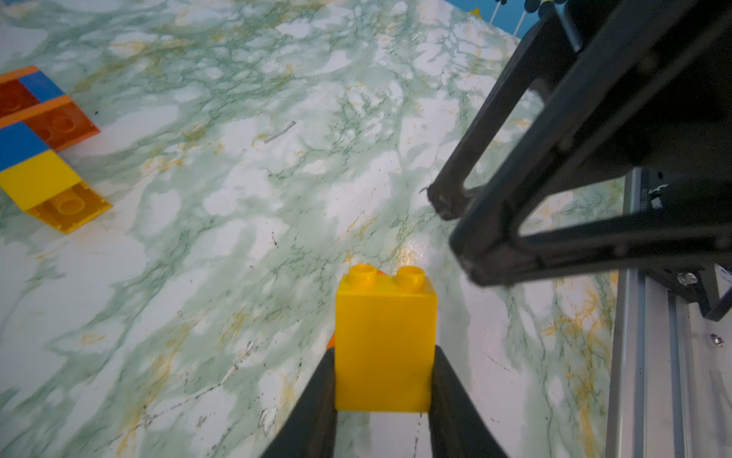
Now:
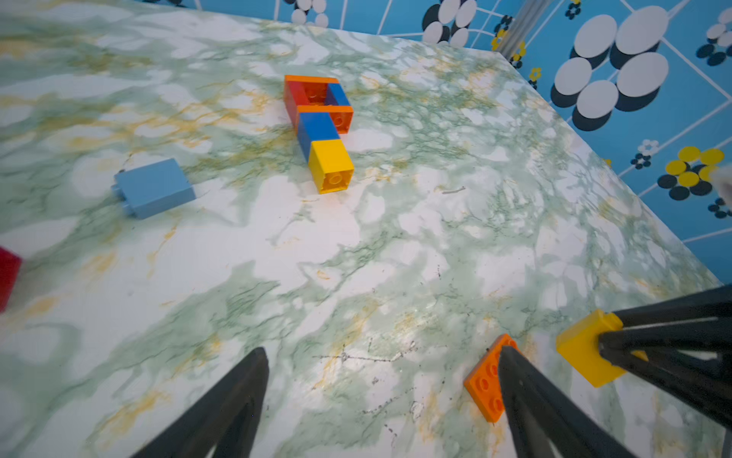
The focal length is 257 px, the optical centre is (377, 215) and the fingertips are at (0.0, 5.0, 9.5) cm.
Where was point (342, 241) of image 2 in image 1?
[117, 278]
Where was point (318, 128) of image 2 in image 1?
[8, 151]
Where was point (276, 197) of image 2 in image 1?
out of view
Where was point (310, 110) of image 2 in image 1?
out of view
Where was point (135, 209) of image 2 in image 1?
out of view
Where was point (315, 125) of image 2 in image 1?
[4, 148]
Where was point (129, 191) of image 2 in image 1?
out of view
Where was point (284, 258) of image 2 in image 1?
[20, 349]
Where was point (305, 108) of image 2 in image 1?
out of view
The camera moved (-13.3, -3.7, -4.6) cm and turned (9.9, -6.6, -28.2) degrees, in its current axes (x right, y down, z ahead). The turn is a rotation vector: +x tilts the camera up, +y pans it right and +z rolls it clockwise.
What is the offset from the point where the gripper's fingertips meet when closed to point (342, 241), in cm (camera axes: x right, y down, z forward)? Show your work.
Match in image 1: (117, 278)
Lens distortion: small
With the camera's turn undone = (117, 278) rotated by (-9.9, 6.6, 28.2) degrees = (158, 201)
Parallax in x = 158 − 342 = -184 px
Pixels from centre = 158 − 377 = -219 px
Depth = (focal length × move right − pixels from centre × move ahead) / parallax = (257 × (-13.3) − (-219) × (-4.6)) / (-184) = (-3418.1 − 1007.4) / (-184) = -4425.5 / (-184) = 24.1 cm
Right of the camera = (x − centre x) × depth / focal length = (342 − 377) × 24.1 / 257 = -3.3 cm
Down from the camera = (y − centre y) × depth / focal length = (241 − 215) × 24.1 / 257 = 2.4 cm
Offset = (right, down, depth) − fingertips = (-3.3, 2.4, 24.1) − (0.0, 5.0, 9.5) = (-3.3, -2.6, 14.6) cm
If I closed now, would that point be between the fingertips? no
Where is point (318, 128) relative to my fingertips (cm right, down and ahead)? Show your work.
Match in image 1: (8, 151)
Lens distortion: small
With the camera's turn undone = (8, 151) rotated by (-9.9, 6.6, 28.2) degrees = (154, 72)
Parallax in x = 154 − 318 = -164 px
Pixels from centre = 154 − 377 = -223 px
Depth = (focal length × move right − pixels from centre × move ahead) / parallax = (257 × (-13.3) − (-223) × (-4.6)) / (-164) = (-3418.1 − 1025.8) / (-164) = -4443.9 / (-164) = 27.1 cm
Right of the camera ≈ -6.3 cm
Down from the camera ≈ -8.6 cm
Offset = (right, down, depth) − fingertips = (-6.3, -8.6, 27.1) − (0.0, 5.0, 9.5) = (-6.3, -13.6, 17.6) cm
If I closed now, would that point be between the fingertips? no
